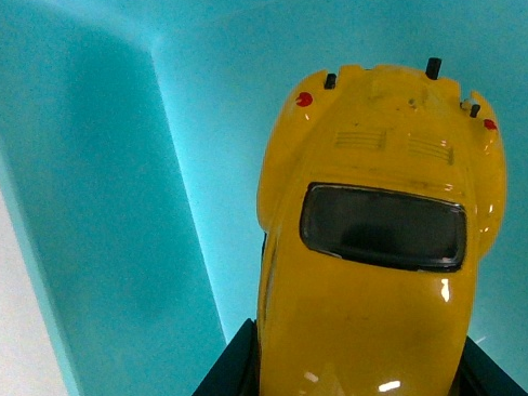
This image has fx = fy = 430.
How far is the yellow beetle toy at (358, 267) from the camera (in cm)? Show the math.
True span ≈ 3.6 cm
Opposite edges: (262, 267), (476, 268)
Span in pixels = sqrt((476 - 262)^2 + (268 - 267)^2) = 214 px
Depth = focal length * true span / span in pixels = 430 * 3.6 / 214 = 7.2 cm
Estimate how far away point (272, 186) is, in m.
0.079
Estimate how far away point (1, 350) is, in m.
0.269
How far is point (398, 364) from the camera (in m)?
0.072
